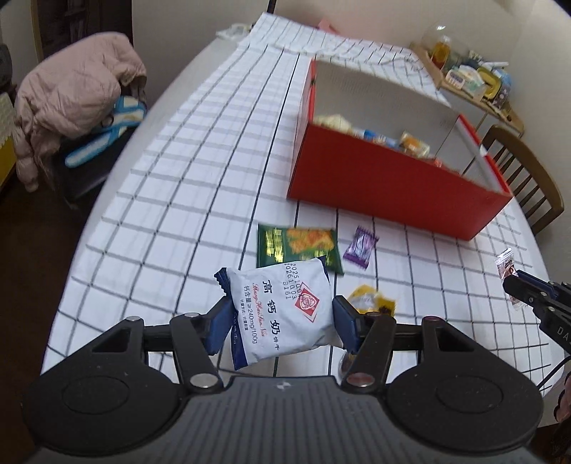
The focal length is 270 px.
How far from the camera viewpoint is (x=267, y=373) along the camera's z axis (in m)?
0.20

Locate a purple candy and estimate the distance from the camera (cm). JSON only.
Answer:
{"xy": [360, 246], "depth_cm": 27.9}

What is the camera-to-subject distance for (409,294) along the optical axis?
265 millimetres

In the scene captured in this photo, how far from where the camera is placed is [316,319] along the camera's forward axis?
0.436ft

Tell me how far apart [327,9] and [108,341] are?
1.24 m

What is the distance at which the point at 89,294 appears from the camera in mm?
202

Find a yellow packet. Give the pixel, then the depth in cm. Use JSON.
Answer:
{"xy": [370, 301], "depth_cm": 21.0}

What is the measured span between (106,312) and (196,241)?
0.379 feet

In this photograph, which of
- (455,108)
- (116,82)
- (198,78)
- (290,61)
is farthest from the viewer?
(455,108)

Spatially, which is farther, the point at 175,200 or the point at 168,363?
the point at 175,200

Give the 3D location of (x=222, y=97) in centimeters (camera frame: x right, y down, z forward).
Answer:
(-10.7, -24.7, 42.1)

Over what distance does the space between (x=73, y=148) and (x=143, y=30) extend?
647mm

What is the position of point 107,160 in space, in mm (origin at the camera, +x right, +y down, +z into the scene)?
(-556, -243, 691)

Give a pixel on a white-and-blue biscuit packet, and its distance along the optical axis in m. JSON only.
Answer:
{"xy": [281, 307], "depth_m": 0.134}

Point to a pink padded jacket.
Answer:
(71, 99)

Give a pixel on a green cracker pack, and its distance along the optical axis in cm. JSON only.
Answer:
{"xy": [297, 246], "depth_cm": 26.1}

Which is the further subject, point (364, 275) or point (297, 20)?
point (297, 20)

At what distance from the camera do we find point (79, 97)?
22.26 inches

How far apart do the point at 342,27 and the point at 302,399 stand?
125.4 cm

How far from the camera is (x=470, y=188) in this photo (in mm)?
240

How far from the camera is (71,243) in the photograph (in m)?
0.92

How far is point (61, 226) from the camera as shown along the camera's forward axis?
94.2cm

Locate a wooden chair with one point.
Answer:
[525,178]
